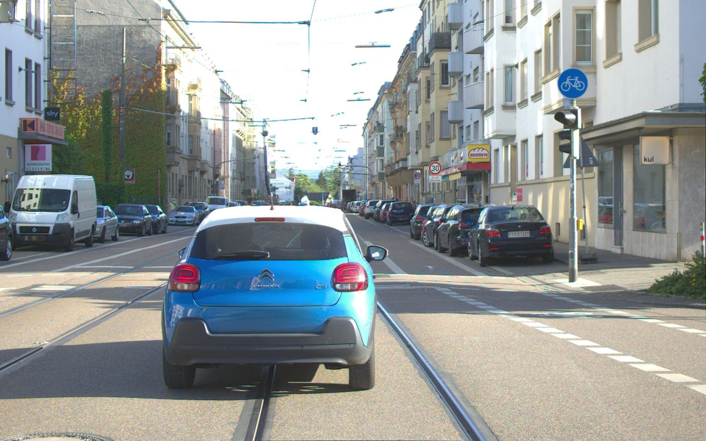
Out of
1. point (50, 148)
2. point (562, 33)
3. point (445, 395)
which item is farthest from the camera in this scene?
point (50, 148)

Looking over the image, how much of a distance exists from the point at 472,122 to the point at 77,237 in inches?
1462

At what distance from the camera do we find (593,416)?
9219mm

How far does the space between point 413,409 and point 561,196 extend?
115 feet

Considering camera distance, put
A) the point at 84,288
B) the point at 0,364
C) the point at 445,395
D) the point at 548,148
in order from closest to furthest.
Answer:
1. the point at 445,395
2. the point at 0,364
3. the point at 84,288
4. the point at 548,148

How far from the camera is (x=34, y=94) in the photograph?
50831 mm

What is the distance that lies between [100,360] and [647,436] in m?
5.88

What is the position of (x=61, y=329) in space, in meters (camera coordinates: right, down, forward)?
(-3.56, 1.39, 15.52)

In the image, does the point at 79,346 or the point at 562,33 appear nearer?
the point at 79,346

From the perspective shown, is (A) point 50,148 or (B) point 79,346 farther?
(A) point 50,148

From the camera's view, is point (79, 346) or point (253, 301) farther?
point (79, 346)

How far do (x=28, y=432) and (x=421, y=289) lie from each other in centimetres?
1422

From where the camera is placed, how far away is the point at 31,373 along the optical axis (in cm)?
1156

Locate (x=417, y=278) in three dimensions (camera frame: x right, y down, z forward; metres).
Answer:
(1.36, 1.26, 25.68)

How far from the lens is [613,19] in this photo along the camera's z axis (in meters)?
35.3

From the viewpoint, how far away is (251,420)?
9187 millimetres

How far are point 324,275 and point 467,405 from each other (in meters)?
1.46

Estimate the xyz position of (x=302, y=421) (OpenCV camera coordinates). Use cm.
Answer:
(-34, 144, 891)

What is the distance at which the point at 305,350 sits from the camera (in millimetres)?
9240

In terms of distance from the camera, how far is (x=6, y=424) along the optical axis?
881 cm

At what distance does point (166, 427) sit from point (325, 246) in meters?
1.85

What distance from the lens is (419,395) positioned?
404 inches

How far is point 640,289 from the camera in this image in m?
22.6
